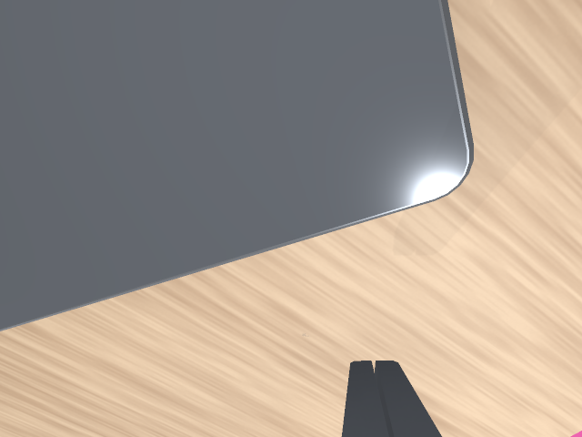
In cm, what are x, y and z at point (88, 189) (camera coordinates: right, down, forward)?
(-4.6, -0.7, 10.3)

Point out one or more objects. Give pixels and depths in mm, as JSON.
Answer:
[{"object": "phone", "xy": [159, 141], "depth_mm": 97}]

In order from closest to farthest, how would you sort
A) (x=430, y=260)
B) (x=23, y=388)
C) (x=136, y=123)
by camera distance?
(x=136, y=123), (x=430, y=260), (x=23, y=388)

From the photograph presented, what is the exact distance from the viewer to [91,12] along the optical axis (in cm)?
8.4

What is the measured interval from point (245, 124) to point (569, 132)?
0.073 m

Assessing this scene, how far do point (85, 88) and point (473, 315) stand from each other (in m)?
0.116

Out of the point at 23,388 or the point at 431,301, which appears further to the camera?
the point at 23,388

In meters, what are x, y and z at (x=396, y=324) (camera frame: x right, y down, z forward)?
(0.031, 0.031, 0.133)

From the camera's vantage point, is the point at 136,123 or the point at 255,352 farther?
the point at 255,352

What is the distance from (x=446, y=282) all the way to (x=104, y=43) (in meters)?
0.101

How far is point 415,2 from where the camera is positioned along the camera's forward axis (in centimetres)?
8.2

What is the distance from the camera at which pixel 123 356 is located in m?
0.143

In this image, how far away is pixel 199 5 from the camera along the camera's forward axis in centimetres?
8.3

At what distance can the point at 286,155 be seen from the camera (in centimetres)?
9.8

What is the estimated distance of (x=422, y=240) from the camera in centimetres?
11.8

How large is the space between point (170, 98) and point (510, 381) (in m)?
0.133

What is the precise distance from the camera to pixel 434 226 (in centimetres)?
11.5

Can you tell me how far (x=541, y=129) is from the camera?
4.00 inches
